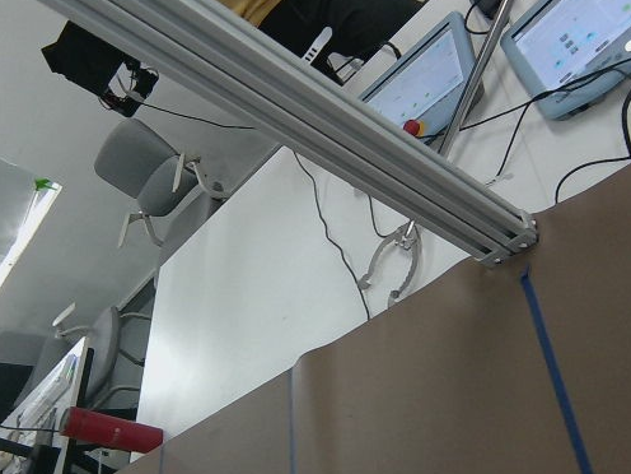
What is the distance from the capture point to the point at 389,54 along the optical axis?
1240 mm

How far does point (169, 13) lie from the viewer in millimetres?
418

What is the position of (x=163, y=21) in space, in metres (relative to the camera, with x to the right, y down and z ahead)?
(-0.106, -0.151, 0.414)

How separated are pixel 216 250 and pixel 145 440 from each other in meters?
0.554

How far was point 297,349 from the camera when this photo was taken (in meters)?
1.125

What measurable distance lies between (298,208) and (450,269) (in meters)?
0.669

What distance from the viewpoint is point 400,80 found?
112.1cm

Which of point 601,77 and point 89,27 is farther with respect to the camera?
point 601,77

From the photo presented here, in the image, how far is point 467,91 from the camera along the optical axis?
925mm

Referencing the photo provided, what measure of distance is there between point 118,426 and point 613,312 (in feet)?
3.634

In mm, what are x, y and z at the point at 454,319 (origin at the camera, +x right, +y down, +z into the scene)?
(160, 95, 679)

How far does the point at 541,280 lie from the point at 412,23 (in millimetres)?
768

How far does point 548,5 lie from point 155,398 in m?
1.345

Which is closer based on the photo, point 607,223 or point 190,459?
point 607,223

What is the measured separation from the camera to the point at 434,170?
53.5 cm

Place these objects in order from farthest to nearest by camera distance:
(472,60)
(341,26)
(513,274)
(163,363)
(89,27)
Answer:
(163,363)
(341,26)
(472,60)
(513,274)
(89,27)

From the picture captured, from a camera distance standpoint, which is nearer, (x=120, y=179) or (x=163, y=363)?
(x=163, y=363)

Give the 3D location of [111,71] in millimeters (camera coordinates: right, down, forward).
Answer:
(-407, -328, 1173)

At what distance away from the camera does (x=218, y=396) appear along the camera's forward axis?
1323 mm

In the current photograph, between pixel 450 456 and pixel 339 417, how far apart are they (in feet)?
0.670

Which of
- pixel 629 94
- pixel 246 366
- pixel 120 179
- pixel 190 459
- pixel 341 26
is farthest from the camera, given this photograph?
pixel 120 179

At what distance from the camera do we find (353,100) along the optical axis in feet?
1.592

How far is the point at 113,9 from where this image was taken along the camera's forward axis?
0.409 meters
